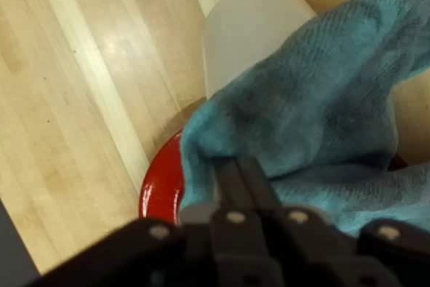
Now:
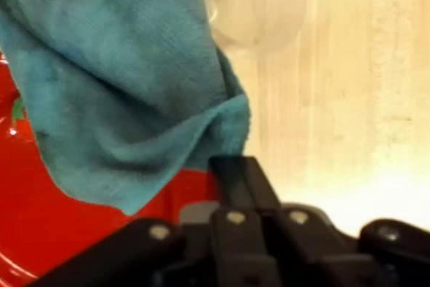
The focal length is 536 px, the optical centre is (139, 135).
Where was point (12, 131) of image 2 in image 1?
hidden
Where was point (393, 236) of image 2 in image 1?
on the gripper
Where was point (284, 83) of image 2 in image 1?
out of view
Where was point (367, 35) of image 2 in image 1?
out of view
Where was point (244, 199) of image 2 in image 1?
on the gripper
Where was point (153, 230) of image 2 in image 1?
on the gripper
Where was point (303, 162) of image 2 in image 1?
out of view
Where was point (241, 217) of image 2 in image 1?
on the gripper
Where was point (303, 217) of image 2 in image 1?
on the gripper
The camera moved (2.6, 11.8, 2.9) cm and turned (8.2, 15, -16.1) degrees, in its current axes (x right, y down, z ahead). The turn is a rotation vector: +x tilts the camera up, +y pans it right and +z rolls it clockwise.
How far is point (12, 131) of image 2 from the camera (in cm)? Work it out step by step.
Same point in image 1: hidden, so can't triangulate
Estimated depth ≈ 44.8 cm
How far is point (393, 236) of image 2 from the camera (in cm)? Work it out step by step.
Same point in image 1: it moves with the camera, so can't triangulate
Estimated depth ≈ 11.7 cm
